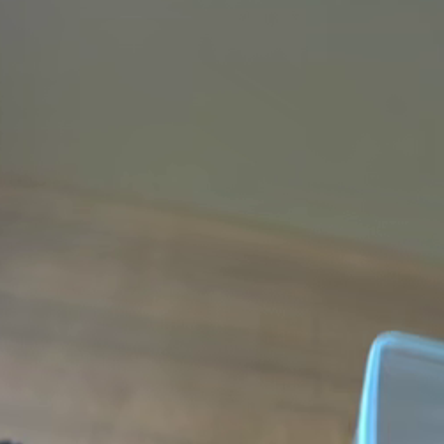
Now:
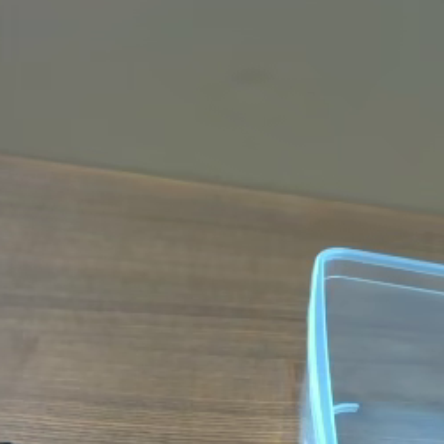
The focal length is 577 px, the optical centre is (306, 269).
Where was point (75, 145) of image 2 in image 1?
[165, 196]
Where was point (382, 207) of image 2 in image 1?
[440, 267]
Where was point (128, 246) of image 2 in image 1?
[208, 298]
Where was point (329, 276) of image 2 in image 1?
[383, 359]
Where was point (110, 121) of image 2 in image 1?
[198, 176]
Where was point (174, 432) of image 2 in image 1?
out of view
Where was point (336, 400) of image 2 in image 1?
out of view
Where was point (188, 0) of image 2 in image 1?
[275, 77]
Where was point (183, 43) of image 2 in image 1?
[268, 113]
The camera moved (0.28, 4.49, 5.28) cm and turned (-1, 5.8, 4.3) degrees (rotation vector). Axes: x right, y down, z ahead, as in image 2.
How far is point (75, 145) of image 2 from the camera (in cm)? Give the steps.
Same point in image 1: (165, 196)
Lens distortion: small
Corrected for the turn = (165, 196) rotated by (1, -5.8, -4.3) degrees = (95, 197)
Parallax in y = 197 - 145 = 52 px
Pixels from centre = 197 - 269 = -72 px
Depth = (focal length × move down - pixels from centre × move ahead) / parallax = (577 × 4.49 - (-72) × 5.28) / 52 = (2590.73 - (-380.16)) / 52 = 2970.89 / 52 = 57.1 cm
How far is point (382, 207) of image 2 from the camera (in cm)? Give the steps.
Same point in image 1: (440, 267)
Lens distortion: small
Corrected for the turn = (440, 267) rotated by (1, -5.8, -4.3) degrees = (379, 249)
Parallax in y = 249 - 207 = 42 px
Pixels from centre = 249 - 269 = -20 px
Depth = (focal length × move down - pixels from centre × move ahead) / parallax = (577 × 4.49 - (-20) × 5.28) / 42 = (2590.73 - (-105.6)) / 42 = 2696.33 / 42 = 64.2 cm
